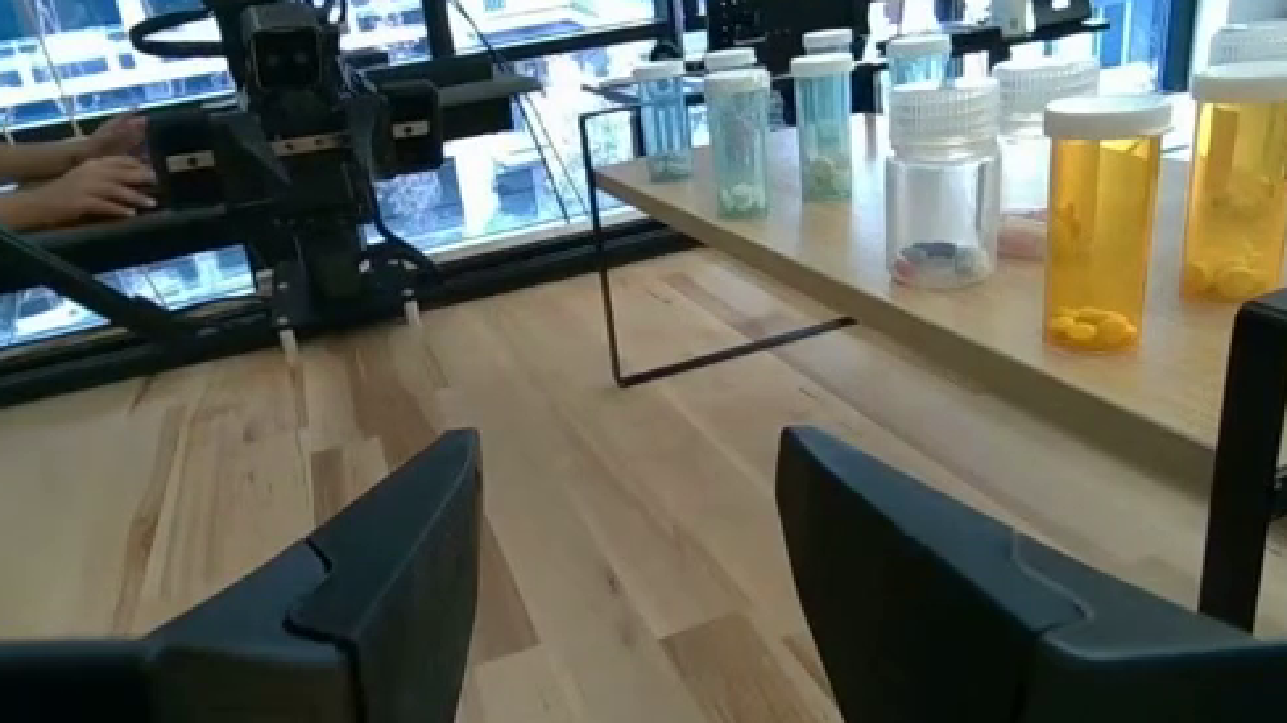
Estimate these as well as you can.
What's the 3D distance the cap near (1087, 117) to the bottle near (942, 167)? Reply in plain English. It's about 6.5cm.
Depth comparison between the bottle near (942, 167) and the cap near (1087, 117): which is farther? Reply in plain English. the bottle
The bottle near (942, 167) — real length? Reply in plain English. close to 6.2cm
